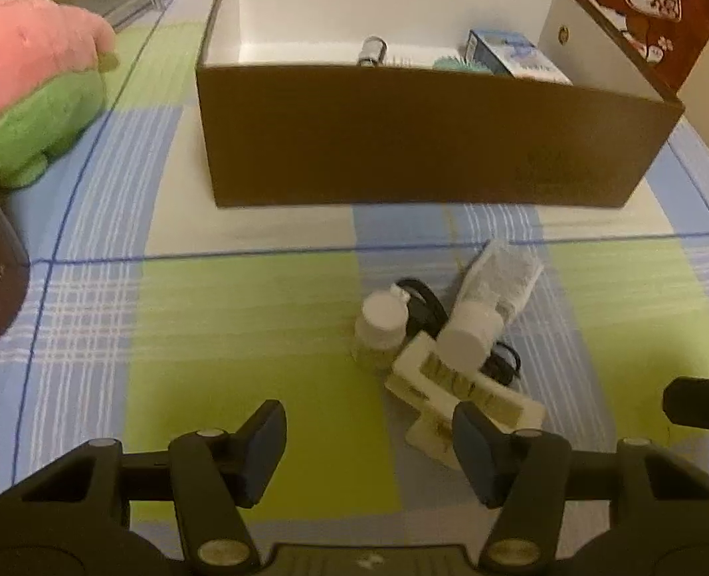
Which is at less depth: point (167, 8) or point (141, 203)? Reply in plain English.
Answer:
Between point (141, 203) and point (167, 8), the nearer to the camera turns out to be point (141, 203).
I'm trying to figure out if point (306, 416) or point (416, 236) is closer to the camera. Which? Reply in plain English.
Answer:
Looking at point (306, 416) and point (416, 236), the camera sits closer to point (306, 416).
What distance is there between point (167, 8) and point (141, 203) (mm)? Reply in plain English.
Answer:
distance from point (167, 8) to point (141, 203) is roughly 346 millimeters
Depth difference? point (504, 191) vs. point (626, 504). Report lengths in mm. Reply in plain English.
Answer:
The depth of point (504, 191) minus the depth of point (626, 504) comes out to 291 millimeters.
